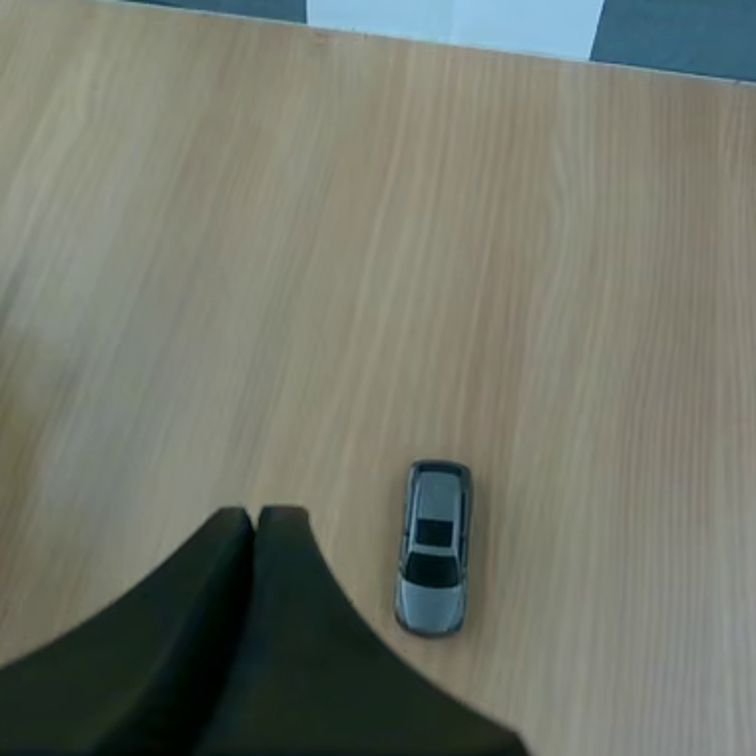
Edge to edge, the car spans 0.025 m.
In real life, the car is about 0.066 m long.
The car has a depth from the camera of 0.289 m.
